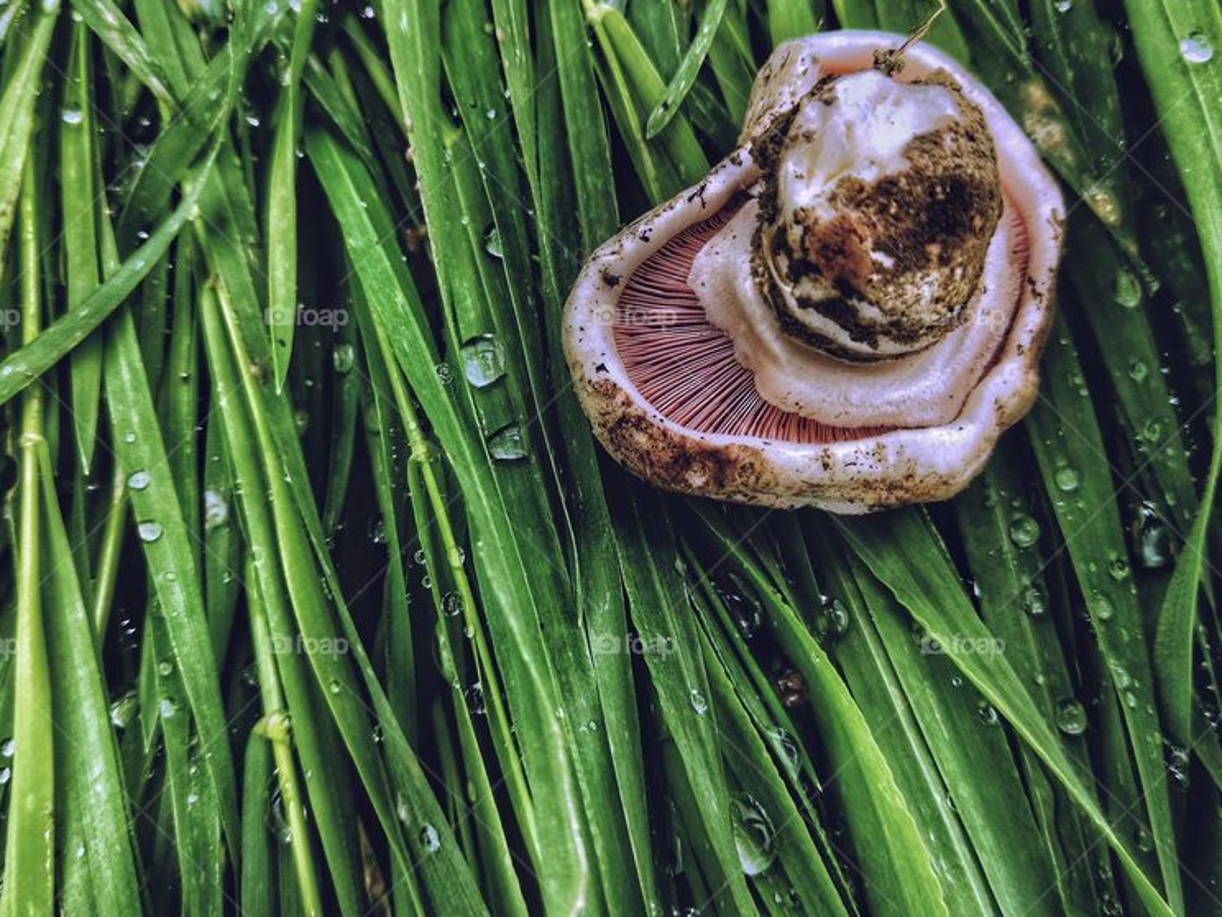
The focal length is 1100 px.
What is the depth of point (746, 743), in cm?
13.3
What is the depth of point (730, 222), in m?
0.131
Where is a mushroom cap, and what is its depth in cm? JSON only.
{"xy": [702, 367], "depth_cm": 13.7}
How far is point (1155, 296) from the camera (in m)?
0.142
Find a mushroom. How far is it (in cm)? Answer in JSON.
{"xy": [826, 293], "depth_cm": 12.0}
